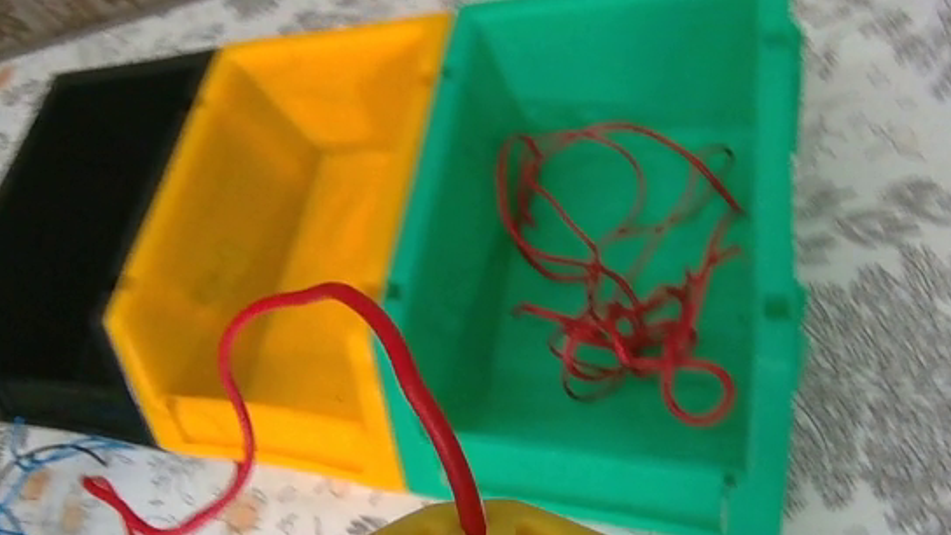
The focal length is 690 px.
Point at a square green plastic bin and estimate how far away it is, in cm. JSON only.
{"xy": [680, 56], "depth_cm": 25.4}
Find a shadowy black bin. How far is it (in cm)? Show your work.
Position in the image: (20, 310)
Edges: (37, 424), (90, 71)
Span in pixels = √((90 - 37)² + (424 - 71)²) = 357 px
Real span ≈ 18.0 cm
Depth = focal length × real span / span in pixels = 690 × 18.0 / 357 = 34.8 cm
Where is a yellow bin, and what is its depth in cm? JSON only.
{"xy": [280, 196], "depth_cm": 34.0}
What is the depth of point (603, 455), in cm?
20.5
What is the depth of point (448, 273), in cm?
24.2
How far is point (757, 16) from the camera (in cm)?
22.6
